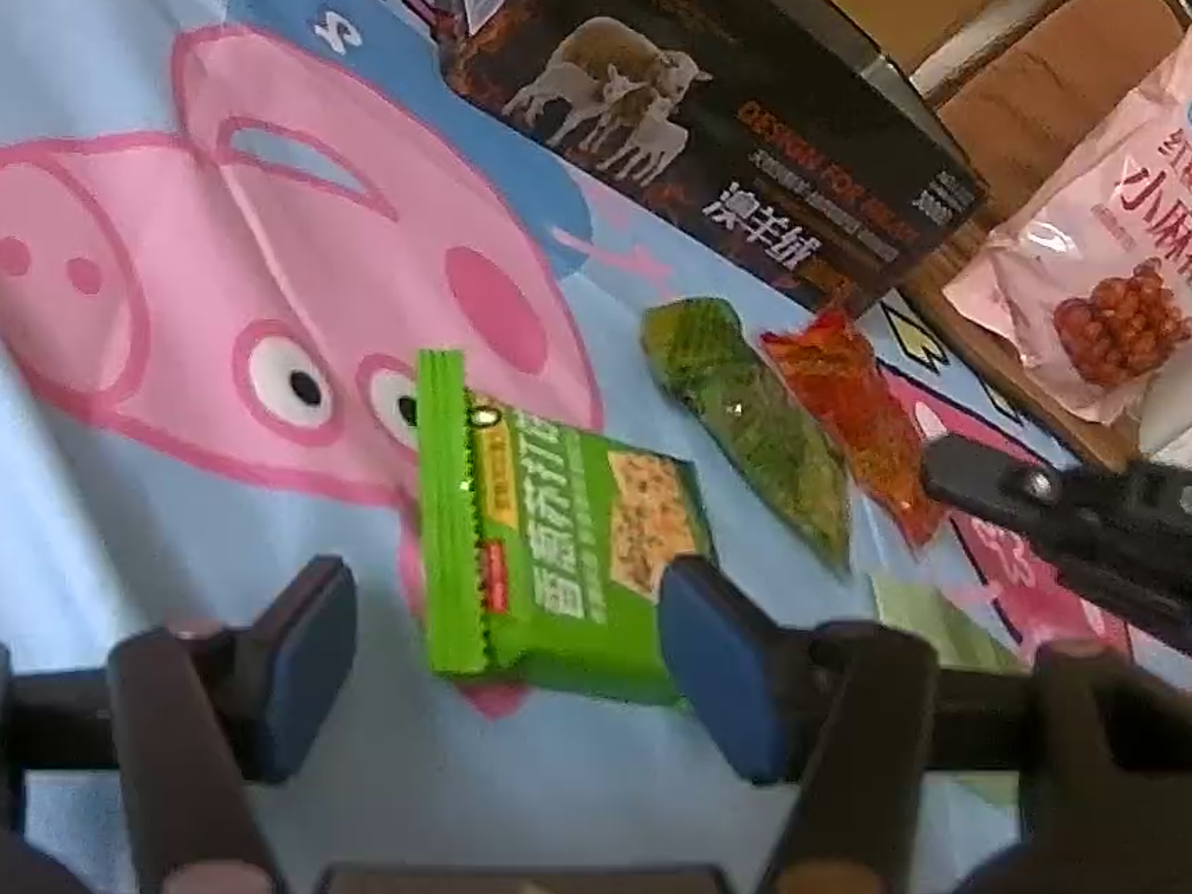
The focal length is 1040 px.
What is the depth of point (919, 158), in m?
0.354
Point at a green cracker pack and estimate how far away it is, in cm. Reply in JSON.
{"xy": [554, 529], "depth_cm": 19.4}
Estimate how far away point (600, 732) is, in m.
0.192
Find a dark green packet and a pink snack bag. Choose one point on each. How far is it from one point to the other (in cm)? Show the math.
Dark green packet: pixel (701, 354), depth ≈ 28.6 cm
Pink snack bag: pixel (1133, 260), depth ≈ 52.1 cm
Difference across the image ≈ 30.6 cm
Depth difference = 52.1 - 28.6 = 23.5 cm
Straight-line distance = sqrt(difference across the image^2 + depth difference^2) = sqrt(30.6^2 + 23.5^2) = 38.6 cm
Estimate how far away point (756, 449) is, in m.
0.276
